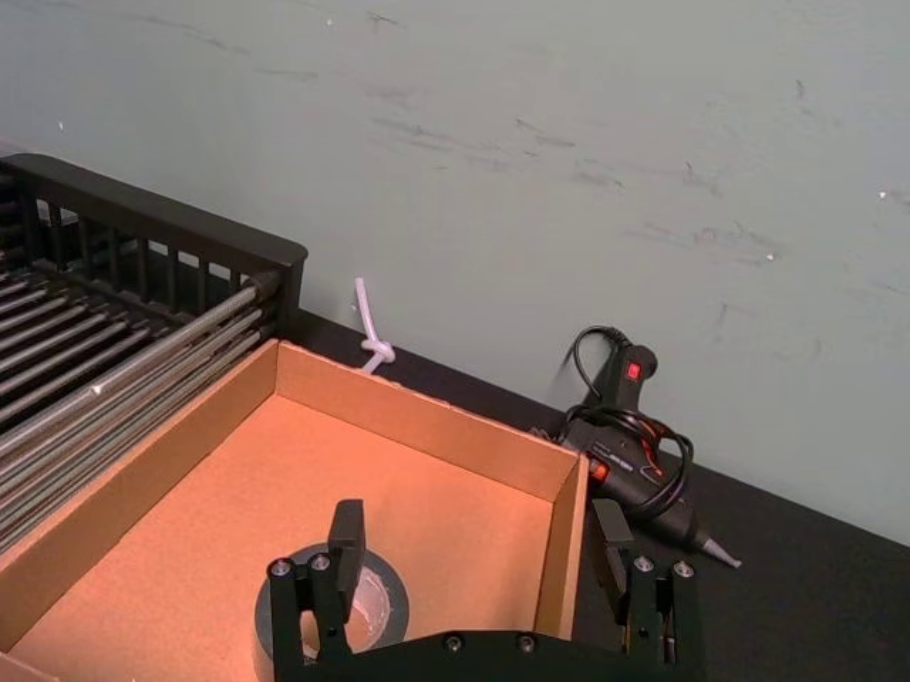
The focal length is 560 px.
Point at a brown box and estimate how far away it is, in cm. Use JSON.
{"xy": [137, 581], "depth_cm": 23.3}
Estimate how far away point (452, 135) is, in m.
0.362
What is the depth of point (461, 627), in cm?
25.2
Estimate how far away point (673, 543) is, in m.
0.321
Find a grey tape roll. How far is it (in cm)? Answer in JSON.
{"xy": [395, 625], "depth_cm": 21.4}
